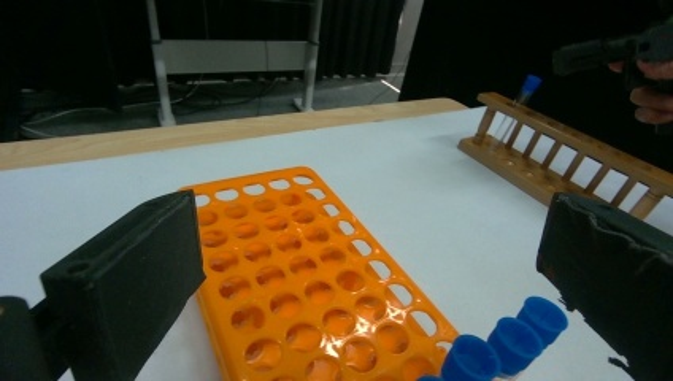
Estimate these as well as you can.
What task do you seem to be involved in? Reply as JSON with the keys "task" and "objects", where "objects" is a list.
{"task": "moving test tubes between racks", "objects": ["blue-capped tubes", "orange rack", "wooden rack"]}
Between the caps @ (508, 340) and the spot at pixel (338, 318), how far is it?
The distance from the spot at pixel (338, 318) to the caps @ (508, 340) is 3.9 in.
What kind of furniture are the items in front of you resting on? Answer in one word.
Table
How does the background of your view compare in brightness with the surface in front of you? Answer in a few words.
Background is much darker
